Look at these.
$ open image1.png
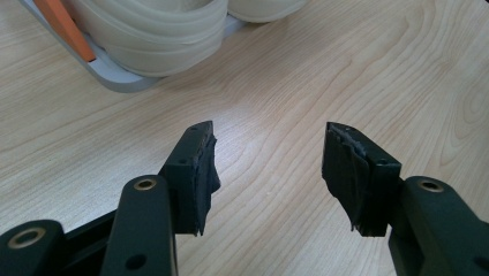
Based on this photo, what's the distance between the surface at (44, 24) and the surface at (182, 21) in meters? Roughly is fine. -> 0.12
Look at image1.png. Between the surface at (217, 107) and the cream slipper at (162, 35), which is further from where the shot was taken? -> surface at (217, 107)
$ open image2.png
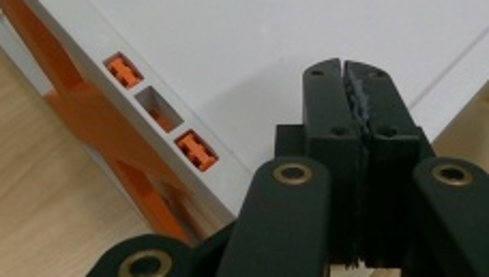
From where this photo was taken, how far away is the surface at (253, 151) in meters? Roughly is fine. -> 0.09
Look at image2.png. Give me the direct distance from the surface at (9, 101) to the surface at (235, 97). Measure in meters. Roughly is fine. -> 0.24
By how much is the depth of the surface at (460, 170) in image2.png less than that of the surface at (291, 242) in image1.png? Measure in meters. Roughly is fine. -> 0.09
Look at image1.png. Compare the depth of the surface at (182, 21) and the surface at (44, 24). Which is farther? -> surface at (44, 24)
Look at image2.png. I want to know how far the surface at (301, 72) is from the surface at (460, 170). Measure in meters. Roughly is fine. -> 0.04
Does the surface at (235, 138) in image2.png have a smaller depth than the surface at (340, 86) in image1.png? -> Yes.
